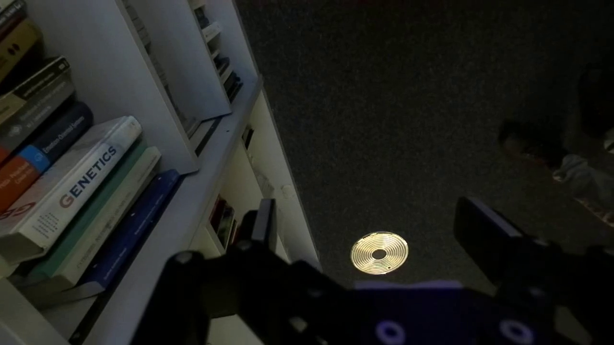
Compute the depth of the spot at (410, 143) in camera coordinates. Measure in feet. 4.9
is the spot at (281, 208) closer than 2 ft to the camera Nope
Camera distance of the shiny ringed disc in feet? 6.0
